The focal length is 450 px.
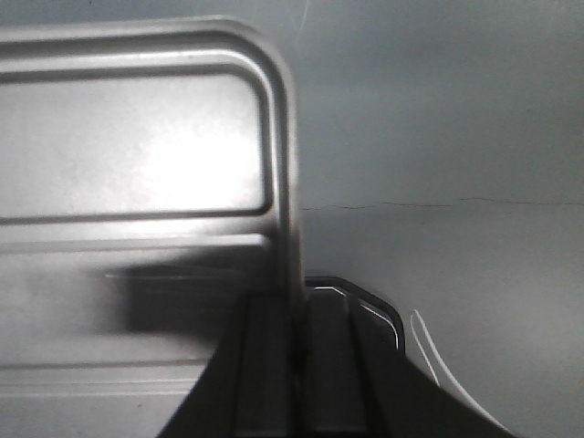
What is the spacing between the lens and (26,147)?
0.123 meters

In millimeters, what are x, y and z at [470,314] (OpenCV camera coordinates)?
(384, 238, 977)

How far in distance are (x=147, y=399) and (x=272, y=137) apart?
0.091 meters

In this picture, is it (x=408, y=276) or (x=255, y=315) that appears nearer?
(x=255, y=315)

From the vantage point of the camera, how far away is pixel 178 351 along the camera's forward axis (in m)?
0.135

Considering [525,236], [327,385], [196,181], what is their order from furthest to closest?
[525,236] > [196,181] > [327,385]

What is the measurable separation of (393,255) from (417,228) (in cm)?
7.9

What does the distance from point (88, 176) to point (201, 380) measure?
70 millimetres

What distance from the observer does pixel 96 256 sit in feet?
0.419

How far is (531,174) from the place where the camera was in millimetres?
979

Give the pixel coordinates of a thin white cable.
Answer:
[438, 357]

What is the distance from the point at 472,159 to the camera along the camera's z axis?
97.9 centimetres

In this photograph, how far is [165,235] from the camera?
0.415 feet

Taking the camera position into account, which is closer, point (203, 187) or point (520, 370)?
point (203, 187)

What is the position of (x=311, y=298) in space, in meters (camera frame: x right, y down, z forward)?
(0.005, 0.023, 0.109)

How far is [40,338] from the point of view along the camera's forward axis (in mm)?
136

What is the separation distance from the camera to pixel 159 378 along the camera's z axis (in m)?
0.138

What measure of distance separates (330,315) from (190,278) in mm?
47
